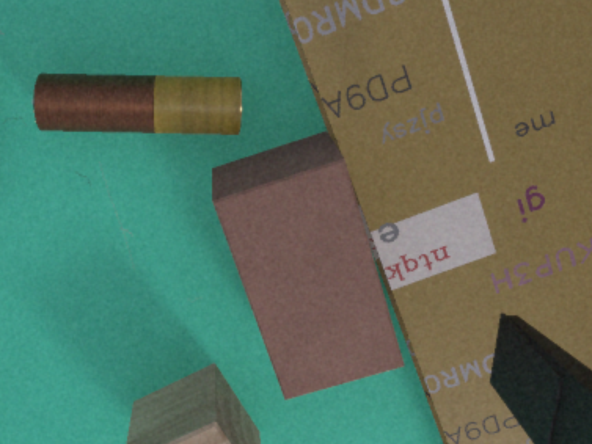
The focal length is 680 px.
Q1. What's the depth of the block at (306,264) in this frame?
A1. I'd estimate 6.4 inches.

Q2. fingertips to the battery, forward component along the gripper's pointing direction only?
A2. The battery: 1.4 inches.

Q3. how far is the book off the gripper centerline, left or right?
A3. Maybe 2.5 inches to the right.

